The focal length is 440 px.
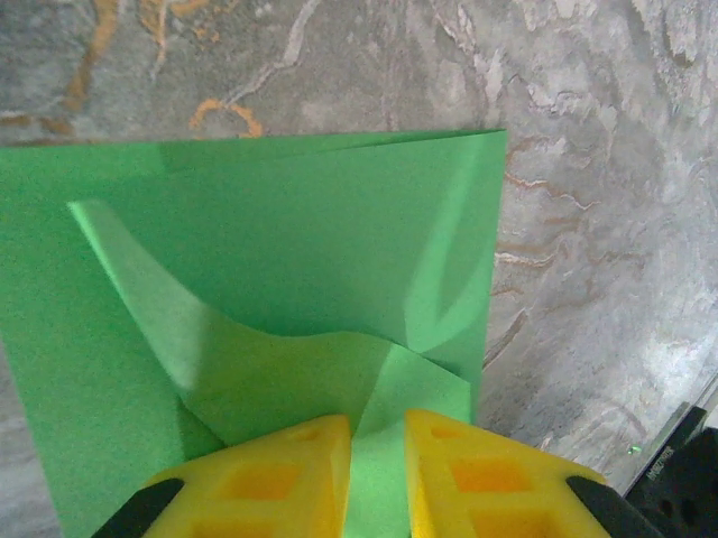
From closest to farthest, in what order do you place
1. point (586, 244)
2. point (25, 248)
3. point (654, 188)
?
point (25, 248)
point (586, 244)
point (654, 188)

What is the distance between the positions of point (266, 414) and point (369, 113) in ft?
0.18

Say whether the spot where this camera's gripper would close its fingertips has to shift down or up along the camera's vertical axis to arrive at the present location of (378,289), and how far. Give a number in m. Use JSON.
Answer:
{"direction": "up", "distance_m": 0.031}

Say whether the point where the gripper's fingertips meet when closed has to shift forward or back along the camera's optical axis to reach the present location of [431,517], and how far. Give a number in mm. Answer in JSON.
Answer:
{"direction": "back", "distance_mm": 37}

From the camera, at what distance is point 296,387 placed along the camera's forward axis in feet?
0.26

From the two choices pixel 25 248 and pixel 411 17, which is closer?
pixel 25 248

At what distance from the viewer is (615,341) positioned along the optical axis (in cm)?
19.5

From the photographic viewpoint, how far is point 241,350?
0.231 feet

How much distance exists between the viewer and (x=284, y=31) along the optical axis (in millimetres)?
61

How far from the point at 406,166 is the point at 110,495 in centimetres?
7.1

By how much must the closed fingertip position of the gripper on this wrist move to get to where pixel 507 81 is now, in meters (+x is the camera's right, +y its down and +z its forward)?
(0.030, -0.076, 0.003)

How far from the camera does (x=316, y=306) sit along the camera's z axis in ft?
0.25

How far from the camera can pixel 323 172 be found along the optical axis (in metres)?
0.07

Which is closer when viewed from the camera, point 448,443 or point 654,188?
point 448,443

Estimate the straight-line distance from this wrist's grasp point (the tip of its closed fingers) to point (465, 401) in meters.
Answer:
0.04

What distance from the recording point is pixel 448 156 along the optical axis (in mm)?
88

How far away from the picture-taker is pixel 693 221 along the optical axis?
224mm

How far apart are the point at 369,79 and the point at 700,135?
19.2 cm

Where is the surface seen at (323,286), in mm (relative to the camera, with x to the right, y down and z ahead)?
(-7, 3, 77)

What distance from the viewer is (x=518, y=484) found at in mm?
65

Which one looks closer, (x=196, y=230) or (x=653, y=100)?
(x=196, y=230)

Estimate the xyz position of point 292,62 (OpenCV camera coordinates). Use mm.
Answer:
(-10, -30, 63)

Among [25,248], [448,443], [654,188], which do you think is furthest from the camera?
[654,188]

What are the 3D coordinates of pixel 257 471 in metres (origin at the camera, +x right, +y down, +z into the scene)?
(-0.017, 0.033, 0.071)

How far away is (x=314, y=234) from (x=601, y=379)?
7.02 inches
